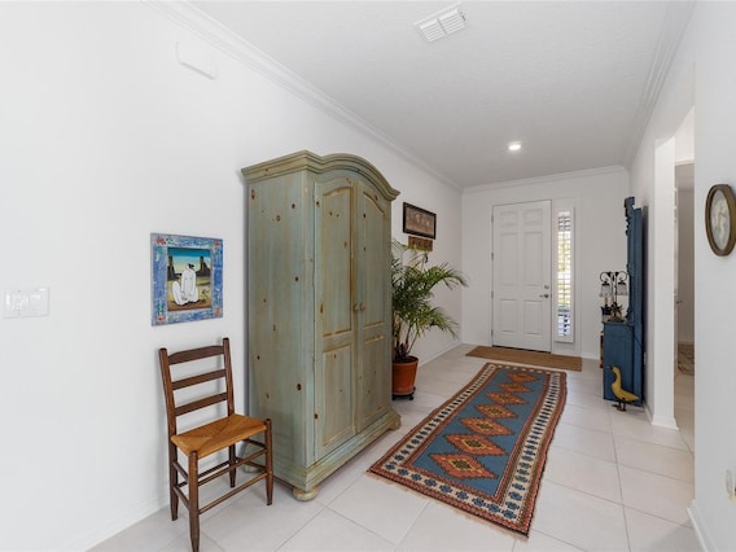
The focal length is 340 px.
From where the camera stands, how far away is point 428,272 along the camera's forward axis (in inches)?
132

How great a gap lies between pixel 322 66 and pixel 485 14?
1.10m

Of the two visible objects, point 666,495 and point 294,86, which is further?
point 294,86

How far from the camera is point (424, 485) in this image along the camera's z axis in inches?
78.9

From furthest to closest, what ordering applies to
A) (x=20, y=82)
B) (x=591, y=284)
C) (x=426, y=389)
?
1. (x=591, y=284)
2. (x=426, y=389)
3. (x=20, y=82)

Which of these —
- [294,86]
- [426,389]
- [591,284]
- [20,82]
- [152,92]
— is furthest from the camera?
[591,284]

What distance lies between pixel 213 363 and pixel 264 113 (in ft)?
5.52

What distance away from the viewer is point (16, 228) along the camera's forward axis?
1.44m

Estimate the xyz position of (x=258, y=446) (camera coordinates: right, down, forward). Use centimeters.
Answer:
(-66, 105, 214)

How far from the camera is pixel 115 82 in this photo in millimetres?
1699

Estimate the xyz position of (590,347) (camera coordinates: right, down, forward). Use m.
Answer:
(3.20, 1.04, 4.74)

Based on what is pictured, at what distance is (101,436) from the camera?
1681 mm

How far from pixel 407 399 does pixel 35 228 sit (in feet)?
9.58

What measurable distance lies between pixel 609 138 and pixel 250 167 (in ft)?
11.8

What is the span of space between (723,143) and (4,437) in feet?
10.1

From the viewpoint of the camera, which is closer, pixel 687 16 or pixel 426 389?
pixel 687 16

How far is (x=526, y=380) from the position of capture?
3773 millimetres

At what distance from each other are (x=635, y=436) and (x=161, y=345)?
331 cm

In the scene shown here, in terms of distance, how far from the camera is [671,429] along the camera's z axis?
257 cm

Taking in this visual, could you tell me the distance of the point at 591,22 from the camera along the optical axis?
1.86 metres

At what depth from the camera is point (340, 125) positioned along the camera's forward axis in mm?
3074

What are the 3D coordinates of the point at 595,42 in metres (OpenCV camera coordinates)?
(1.39, -1.42, 2.01)
